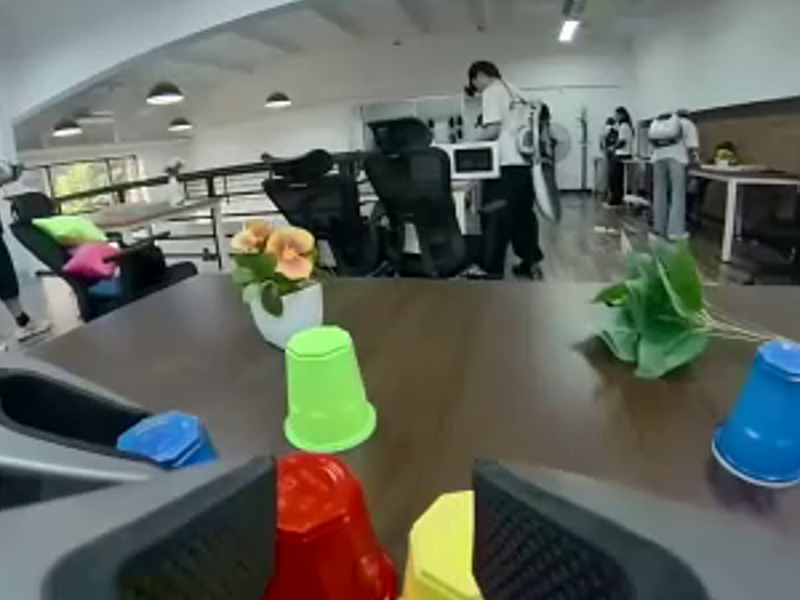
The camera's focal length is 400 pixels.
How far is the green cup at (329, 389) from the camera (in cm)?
29.3
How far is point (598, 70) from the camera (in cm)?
465.8
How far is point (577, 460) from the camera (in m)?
0.247
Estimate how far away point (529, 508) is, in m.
0.069
